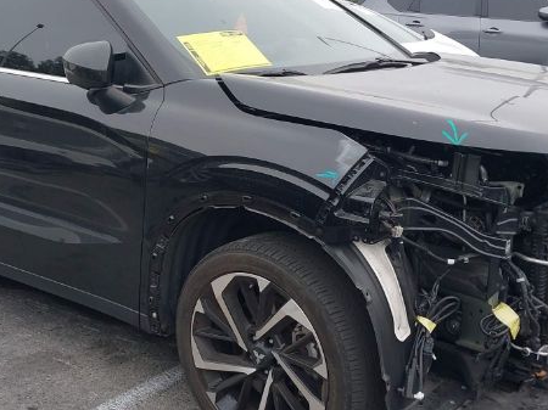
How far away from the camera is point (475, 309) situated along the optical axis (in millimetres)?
2790

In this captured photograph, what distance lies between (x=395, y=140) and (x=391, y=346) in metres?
0.68

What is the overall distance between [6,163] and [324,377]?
177 cm

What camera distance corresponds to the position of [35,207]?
353 cm

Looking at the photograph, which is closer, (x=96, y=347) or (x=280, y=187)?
(x=280, y=187)

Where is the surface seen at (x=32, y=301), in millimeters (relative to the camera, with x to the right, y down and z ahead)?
(-1344, 536, 4440)

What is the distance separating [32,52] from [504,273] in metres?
2.18

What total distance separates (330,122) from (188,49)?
793 mm

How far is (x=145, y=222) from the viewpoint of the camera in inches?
125

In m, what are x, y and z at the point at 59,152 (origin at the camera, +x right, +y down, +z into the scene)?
(-0.91, -0.22, 3.37)

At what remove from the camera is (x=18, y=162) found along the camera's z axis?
11.6 feet

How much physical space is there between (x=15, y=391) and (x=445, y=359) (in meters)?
1.83

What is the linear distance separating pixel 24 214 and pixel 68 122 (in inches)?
21.3

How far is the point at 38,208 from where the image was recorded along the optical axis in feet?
11.6

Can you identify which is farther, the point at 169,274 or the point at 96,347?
the point at 96,347

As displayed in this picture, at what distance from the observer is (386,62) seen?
373 centimetres

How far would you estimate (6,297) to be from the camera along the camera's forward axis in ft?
14.7

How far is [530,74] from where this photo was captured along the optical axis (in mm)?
3657

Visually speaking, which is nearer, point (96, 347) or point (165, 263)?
point (165, 263)

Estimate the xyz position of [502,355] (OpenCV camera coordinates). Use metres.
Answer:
(0.77, 0.51, 2.88)

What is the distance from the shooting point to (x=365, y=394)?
2760 millimetres
